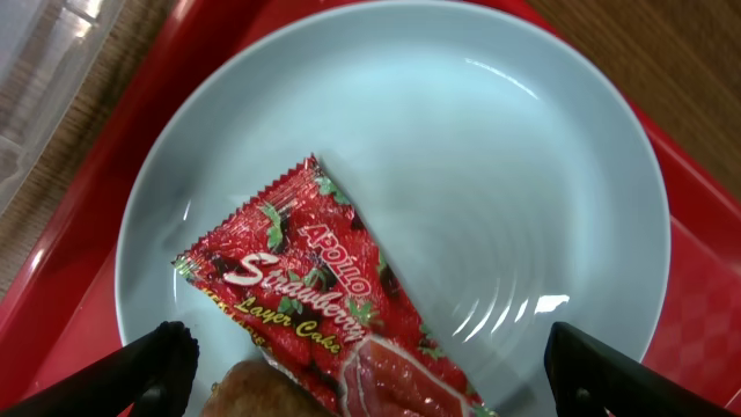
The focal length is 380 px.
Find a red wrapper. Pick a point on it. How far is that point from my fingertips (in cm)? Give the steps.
Where the fingertips would meet: at (367, 342), depth ≈ 9.5 cm
Red wrapper: at (290, 266), depth ≈ 12.2 cm
Ahead = object depth − fingertip depth = 12.2 − 9.5 = 2.7 cm
Right of the fingertips ≈ -2.5 cm
Down from the fingertips ≈ -1.5 cm
Distance = √(ahead² + right² + down²) = √(2.7² + (-2.5)² + (-1.5)²) = 4.0 cm
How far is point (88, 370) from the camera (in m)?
0.07
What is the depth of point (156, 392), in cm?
8.1
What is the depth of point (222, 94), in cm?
11.1
